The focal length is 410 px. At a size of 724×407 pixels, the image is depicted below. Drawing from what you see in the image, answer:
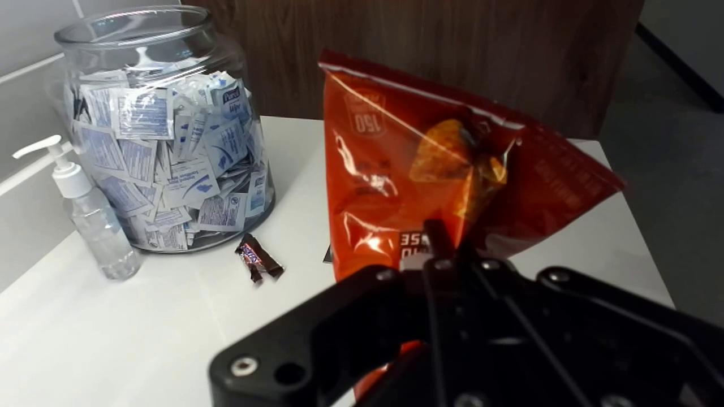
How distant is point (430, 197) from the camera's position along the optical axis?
16.3 centimetres

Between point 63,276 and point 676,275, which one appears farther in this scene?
point 676,275

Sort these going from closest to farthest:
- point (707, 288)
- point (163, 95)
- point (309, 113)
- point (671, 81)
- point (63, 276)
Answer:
point (163, 95)
point (63, 276)
point (309, 113)
point (707, 288)
point (671, 81)

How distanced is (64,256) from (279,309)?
314 mm

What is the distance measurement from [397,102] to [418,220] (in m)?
0.048

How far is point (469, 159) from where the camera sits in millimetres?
151

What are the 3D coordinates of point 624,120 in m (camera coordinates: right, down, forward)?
(1.685, -0.549, 2.697)

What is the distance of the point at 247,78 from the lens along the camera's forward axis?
53.2 cm

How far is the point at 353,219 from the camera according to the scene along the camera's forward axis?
0.179m

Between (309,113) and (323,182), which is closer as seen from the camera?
(323,182)

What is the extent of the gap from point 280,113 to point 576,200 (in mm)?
780

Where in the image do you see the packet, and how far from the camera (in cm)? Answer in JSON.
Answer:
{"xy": [367, 164], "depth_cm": 17.3}

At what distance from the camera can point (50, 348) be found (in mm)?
429

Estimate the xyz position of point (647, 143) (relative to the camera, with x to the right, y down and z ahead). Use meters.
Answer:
(1.666, -0.365, 2.448)

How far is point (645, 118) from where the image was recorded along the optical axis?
269.4cm

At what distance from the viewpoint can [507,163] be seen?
154mm

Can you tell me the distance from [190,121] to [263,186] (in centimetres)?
14.4

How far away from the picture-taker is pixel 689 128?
2.553m
